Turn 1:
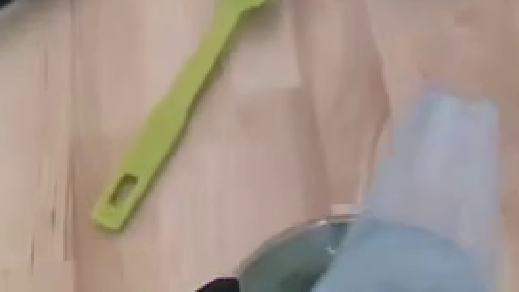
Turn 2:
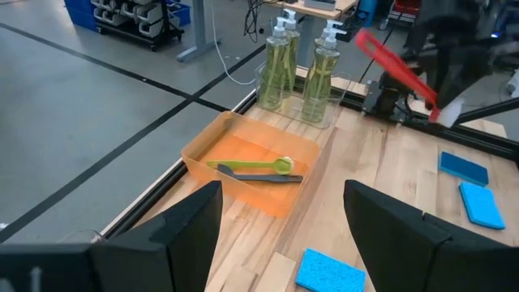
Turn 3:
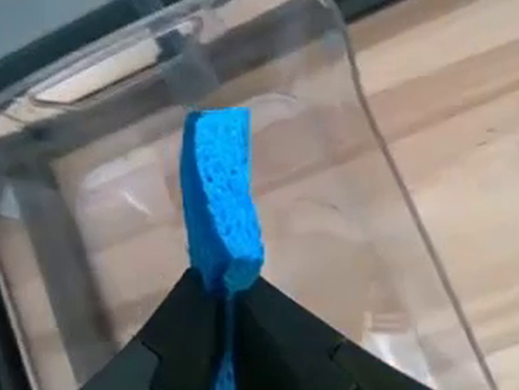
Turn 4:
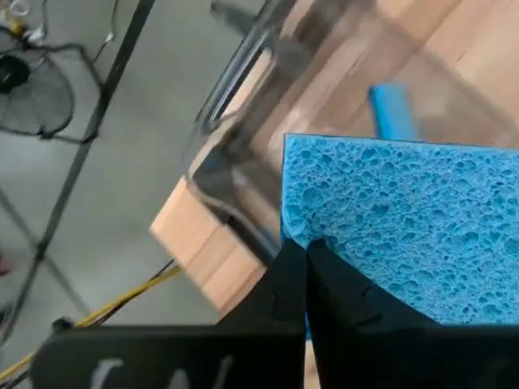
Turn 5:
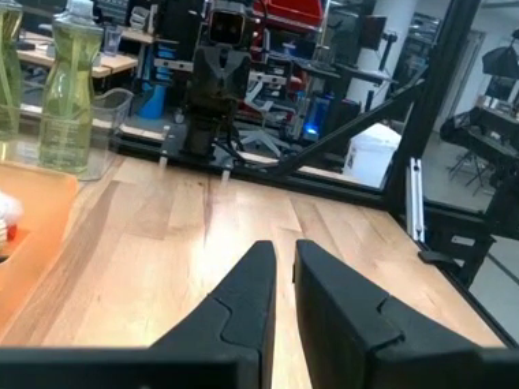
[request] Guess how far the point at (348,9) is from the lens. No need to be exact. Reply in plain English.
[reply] Around 4.53 m.
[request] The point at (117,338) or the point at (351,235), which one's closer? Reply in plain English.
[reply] The point at (117,338), it seems.
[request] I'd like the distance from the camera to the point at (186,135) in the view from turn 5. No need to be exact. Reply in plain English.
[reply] Its depth is about 0.75 m.
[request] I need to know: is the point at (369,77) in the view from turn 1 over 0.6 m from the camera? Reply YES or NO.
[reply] NO
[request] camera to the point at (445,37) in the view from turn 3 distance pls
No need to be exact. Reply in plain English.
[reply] 0.30 m.
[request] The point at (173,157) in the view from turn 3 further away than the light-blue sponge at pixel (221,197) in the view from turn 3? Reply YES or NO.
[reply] YES
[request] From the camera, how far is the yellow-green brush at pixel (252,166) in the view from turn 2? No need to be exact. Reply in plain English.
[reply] Looks like 0.59 m.
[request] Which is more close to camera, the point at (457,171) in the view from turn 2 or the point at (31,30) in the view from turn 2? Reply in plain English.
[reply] Closer: the point at (457,171) in the view from turn 2
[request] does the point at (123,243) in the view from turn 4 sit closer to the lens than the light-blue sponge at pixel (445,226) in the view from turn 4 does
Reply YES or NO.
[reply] NO
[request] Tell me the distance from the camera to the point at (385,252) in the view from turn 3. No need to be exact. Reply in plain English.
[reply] Estimated at 0.29 m.
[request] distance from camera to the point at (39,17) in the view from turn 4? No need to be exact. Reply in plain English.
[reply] It's roughly 1.78 m from the lens.
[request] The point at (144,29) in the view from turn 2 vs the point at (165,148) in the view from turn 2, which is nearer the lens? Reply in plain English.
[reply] I'd say the point at (165,148) in the view from turn 2.
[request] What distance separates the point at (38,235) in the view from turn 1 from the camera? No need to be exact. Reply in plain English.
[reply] 0.34 m.
